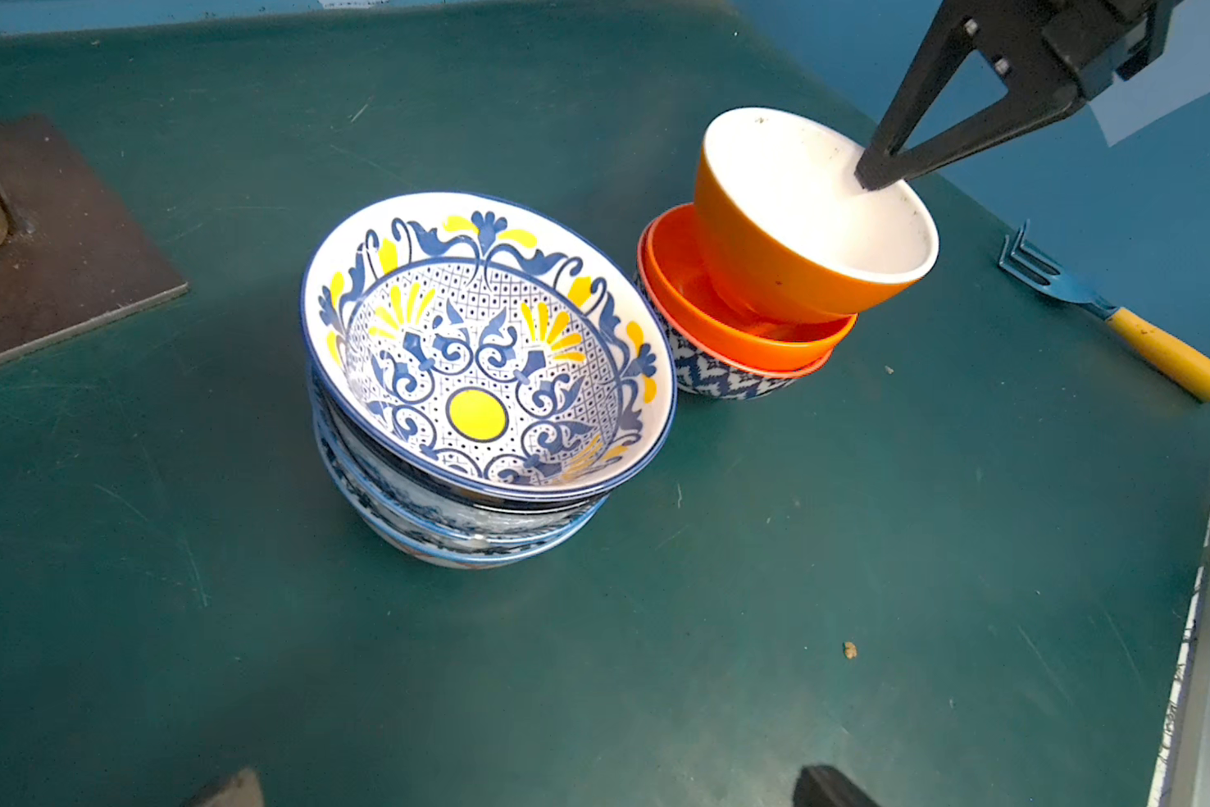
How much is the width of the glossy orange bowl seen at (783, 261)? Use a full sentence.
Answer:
In reality, the glossy orange bowl seen at (783, 261) is 11.1 cm wide.
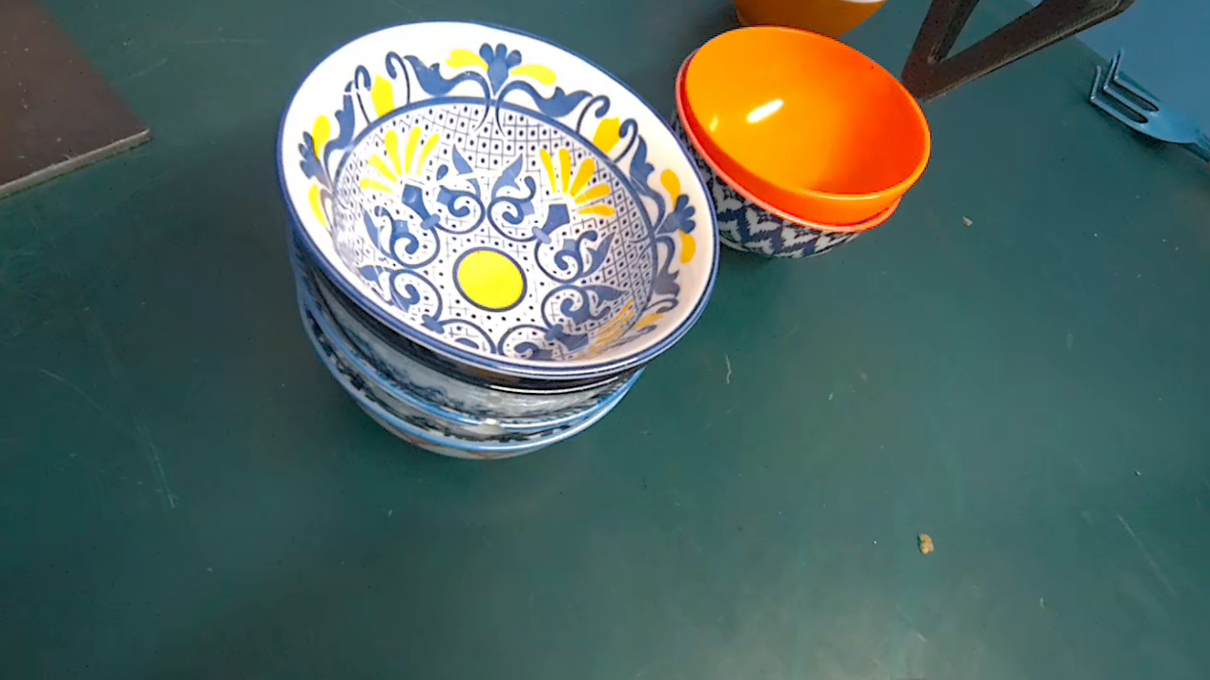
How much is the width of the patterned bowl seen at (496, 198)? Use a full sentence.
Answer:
In reality, the patterned bowl seen at (496, 198) is 11.6 cm wide.
